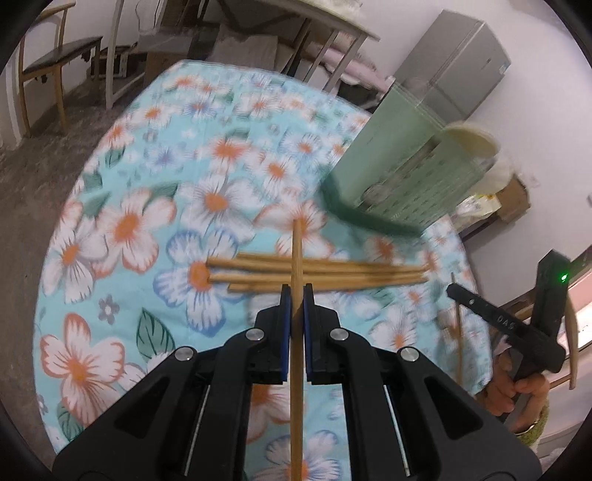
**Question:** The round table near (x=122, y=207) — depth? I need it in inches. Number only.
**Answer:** 5.1

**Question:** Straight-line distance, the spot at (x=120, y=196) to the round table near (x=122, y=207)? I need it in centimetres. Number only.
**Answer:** 1.5

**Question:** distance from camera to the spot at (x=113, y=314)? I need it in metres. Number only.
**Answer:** 0.099

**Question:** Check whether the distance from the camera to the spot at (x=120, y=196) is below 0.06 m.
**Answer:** no

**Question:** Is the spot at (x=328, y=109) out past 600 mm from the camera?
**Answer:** no

